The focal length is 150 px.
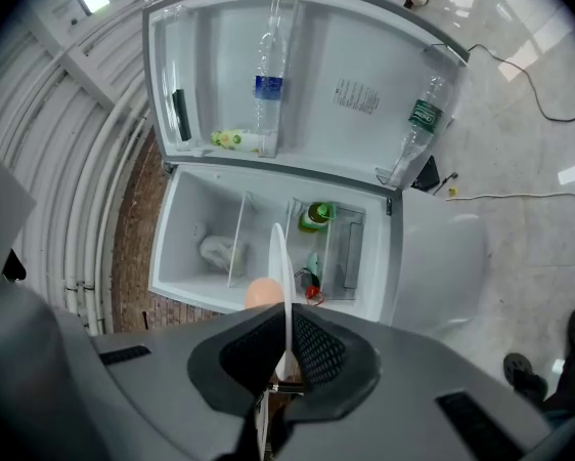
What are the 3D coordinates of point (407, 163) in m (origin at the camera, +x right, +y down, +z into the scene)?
(0.296, -0.168, 0.304)

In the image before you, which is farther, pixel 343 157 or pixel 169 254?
pixel 169 254

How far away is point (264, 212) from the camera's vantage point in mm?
913

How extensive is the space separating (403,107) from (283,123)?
0.908ft

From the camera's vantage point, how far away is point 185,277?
58.2 cm

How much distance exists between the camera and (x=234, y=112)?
12.28 inches

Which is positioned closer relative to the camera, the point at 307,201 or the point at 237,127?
the point at 237,127

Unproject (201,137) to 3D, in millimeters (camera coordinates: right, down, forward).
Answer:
(-234, -248, 352)

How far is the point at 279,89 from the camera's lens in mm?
229

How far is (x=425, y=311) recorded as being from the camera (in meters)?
0.418

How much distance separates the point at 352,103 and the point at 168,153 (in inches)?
21.33

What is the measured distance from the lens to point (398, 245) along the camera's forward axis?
1.465 feet

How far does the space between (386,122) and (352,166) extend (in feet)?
0.462

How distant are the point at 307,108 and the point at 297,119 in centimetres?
3.4

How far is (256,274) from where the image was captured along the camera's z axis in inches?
34.22

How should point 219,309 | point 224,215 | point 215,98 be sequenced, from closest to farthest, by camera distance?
1. point 215,98
2. point 219,309
3. point 224,215

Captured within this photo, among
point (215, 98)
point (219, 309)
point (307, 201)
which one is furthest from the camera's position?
point (307, 201)

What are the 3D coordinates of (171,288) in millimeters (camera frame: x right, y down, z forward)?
(-401, 197, 446)

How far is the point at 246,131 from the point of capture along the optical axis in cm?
30.7

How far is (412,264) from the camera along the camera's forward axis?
43.5 centimetres

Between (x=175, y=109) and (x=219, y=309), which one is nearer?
(x=175, y=109)

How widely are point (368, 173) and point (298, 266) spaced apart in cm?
63.5

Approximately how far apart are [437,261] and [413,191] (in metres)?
0.289
